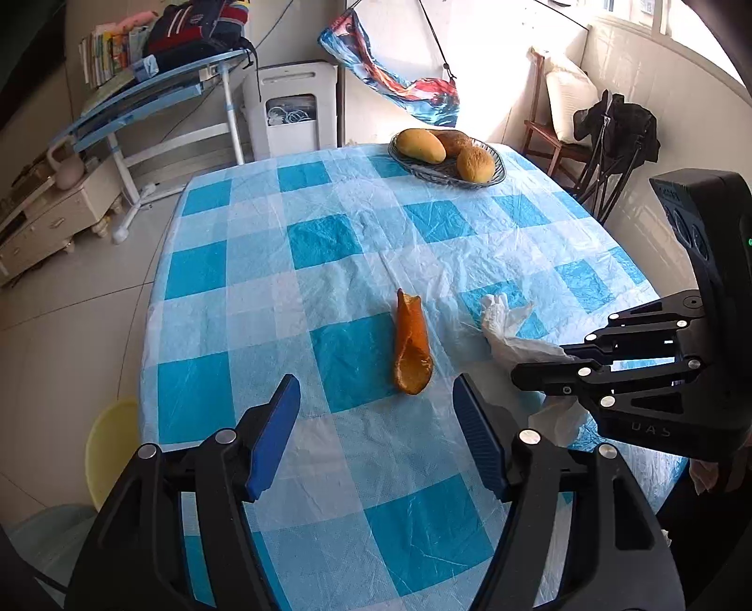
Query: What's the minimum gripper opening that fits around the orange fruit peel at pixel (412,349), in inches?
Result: 0.8 in
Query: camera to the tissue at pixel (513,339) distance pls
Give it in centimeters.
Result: 16.0 cm
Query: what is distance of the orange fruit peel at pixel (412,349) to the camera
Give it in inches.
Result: 6.3 in
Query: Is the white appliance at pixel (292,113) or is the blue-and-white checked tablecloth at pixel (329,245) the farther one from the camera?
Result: the white appliance
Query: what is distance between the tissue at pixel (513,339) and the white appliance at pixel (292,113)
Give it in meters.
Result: 1.167 m
